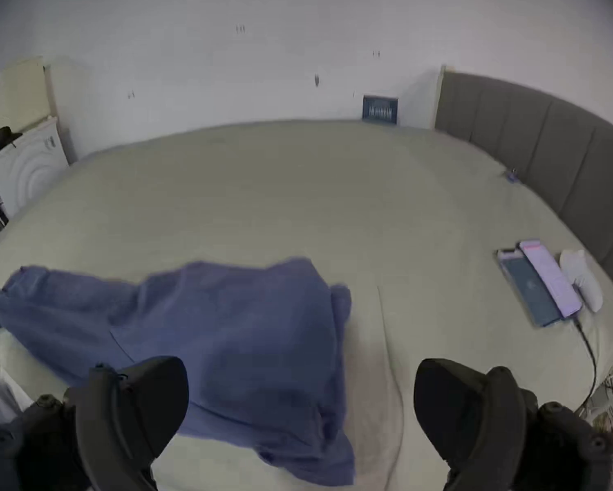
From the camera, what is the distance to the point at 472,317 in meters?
0.209

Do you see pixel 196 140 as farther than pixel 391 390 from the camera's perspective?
Yes

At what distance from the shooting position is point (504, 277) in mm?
242

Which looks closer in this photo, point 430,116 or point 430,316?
point 430,316

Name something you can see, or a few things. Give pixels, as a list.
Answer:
- padded grey headboard [574, 173]

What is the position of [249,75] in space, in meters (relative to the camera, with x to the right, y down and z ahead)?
(-0.256, -0.776, 0.858)

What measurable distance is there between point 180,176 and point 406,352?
55.7 centimetres

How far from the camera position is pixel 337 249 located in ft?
0.954

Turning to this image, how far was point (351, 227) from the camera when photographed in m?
0.323

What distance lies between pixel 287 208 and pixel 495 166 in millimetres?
607

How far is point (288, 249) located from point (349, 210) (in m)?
0.123

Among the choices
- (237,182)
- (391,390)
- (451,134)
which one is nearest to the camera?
(391,390)

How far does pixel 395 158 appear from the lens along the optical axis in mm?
536

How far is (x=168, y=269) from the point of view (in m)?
0.262

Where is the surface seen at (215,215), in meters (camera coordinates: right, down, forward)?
(-0.144, -0.048, 0.349)

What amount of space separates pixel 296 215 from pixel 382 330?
206mm

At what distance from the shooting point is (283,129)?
79.2 cm

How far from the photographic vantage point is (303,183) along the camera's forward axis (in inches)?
16.53
